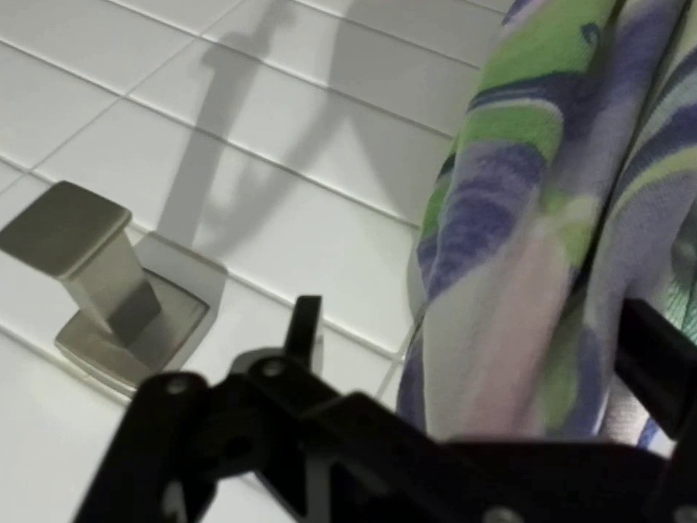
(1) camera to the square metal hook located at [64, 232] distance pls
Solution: I'd say 17.5 centimetres.
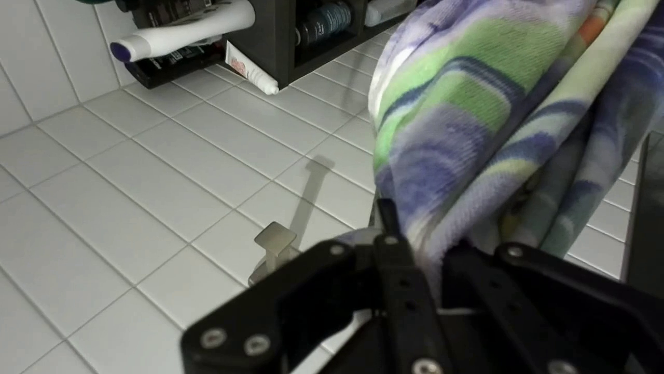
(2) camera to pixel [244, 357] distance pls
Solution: I'd say 8.4 centimetres.
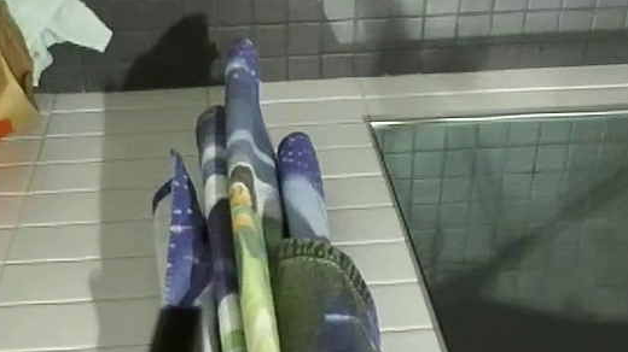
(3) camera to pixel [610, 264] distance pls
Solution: I'd say 171.3 centimetres.
